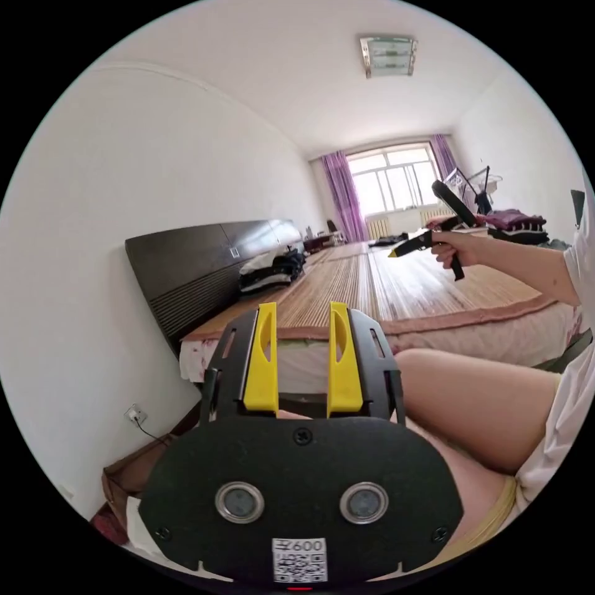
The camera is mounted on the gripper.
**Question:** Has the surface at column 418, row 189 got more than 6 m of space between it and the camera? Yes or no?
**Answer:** No.

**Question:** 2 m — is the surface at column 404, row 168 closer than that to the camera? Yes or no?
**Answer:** No.

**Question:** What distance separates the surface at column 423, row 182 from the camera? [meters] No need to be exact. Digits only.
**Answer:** 3.1

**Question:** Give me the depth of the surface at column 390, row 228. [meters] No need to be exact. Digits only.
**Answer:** 3.9

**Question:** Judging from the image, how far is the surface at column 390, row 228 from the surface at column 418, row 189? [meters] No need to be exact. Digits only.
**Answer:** 1.3

